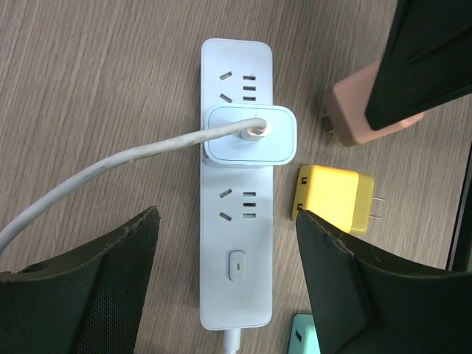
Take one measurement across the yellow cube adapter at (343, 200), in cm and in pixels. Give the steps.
True size ≈ 4.8 cm
Edge pixels: (296, 192), (370, 205)
Apparent size = sqrt((370 - 296)^2 + (205 - 192)^2) = 75 px
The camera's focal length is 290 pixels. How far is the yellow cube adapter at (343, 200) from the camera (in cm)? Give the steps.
Depth = focal length * true size / apparent size = 290 * 4.8 / 75 = 18.6 cm
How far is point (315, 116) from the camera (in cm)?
21.2
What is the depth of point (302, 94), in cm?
21.0
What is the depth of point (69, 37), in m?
0.183
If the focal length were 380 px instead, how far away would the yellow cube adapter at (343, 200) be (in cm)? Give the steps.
Depth = focal length * true size / apparent size = 380 * 4.8 / 75 = 24.3 cm
